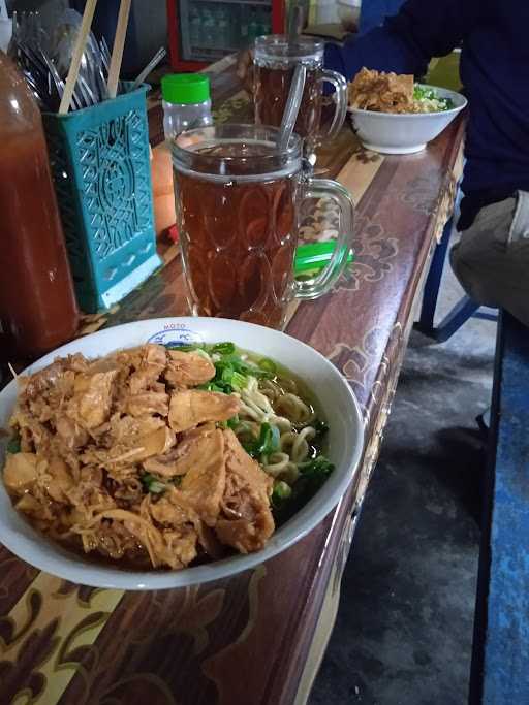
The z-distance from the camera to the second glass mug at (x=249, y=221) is 0.549 m.
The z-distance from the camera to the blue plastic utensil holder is 0.567 m.
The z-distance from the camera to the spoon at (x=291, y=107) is 0.584 m.
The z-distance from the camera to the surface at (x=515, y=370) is 0.803 m.
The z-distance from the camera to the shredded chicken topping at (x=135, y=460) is 0.437 m.
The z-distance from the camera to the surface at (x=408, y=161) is 0.856 m.
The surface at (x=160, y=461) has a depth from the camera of 0.438 m.
